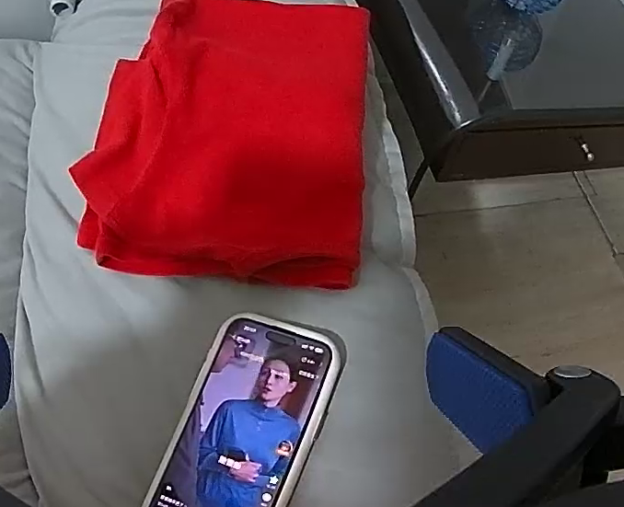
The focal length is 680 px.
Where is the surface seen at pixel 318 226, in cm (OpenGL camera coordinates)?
(0.4, 1.7, -44.0)

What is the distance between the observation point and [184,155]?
445 millimetres

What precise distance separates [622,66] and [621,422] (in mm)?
733

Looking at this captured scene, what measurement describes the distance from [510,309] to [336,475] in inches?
25.18

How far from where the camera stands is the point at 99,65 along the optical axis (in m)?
0.499

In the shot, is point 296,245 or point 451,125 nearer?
point 296,245

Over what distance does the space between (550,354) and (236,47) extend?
0.655 metres

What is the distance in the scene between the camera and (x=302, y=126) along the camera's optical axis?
0.466 meters

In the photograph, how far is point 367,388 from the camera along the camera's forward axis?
15.74 inches

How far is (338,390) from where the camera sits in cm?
39.6

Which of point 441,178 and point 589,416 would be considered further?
point 441,178

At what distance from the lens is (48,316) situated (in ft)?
1.334

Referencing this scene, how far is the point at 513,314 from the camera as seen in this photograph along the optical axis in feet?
3.128

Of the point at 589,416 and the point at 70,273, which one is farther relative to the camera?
the point at 70,273

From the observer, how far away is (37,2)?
0.643 m

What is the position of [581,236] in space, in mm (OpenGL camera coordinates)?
(436, 19, -1050)

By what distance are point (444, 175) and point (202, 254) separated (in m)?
0.367

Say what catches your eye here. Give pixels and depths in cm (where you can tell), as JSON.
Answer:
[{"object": "phone", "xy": [250, 424]}, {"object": "grey sofa cushion", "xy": [126, 5], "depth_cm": 52.8}, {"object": "folded red garment", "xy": [246, 144], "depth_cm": 45.2}]
